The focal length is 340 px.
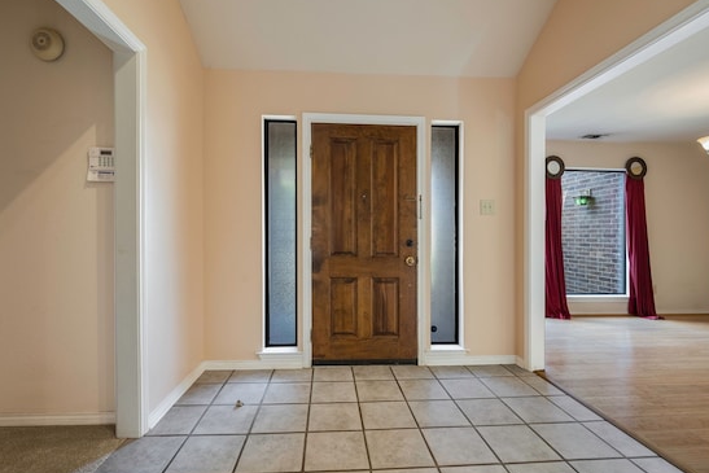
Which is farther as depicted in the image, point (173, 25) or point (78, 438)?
point (173, 25)

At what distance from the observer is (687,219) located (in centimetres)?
502

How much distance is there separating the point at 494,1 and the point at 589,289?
444 cm

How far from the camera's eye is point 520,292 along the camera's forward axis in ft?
9.31

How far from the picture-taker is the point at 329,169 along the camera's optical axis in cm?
275

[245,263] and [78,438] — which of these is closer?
[78,438]

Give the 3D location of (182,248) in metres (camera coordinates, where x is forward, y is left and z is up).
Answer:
(2.30, 1.19, -0.08)

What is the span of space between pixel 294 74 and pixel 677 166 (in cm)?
561

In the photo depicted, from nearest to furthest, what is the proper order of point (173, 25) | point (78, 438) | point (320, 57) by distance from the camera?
1. point (78, 438)
2. point (173, 25)
3. point (320, 57)

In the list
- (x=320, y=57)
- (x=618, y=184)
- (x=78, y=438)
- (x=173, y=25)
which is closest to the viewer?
(x=78, y=438)

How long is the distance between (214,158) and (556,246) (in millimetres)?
4414

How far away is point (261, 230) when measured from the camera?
271 centimetres

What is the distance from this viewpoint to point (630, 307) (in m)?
4.90

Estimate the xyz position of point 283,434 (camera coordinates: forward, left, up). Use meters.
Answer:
(1.82, 0.39, -1.08)

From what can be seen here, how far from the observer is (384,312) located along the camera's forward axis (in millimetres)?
2815

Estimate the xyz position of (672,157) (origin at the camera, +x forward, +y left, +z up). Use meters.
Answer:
(4.99, -4.56, 1.14)

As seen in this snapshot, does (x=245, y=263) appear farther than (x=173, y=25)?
Yes

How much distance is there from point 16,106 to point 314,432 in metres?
2.44

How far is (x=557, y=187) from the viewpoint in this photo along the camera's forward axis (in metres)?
4.77

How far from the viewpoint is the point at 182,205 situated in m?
2.29

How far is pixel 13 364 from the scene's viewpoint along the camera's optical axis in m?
1.83

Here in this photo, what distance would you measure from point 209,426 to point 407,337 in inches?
62.4

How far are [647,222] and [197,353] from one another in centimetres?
601
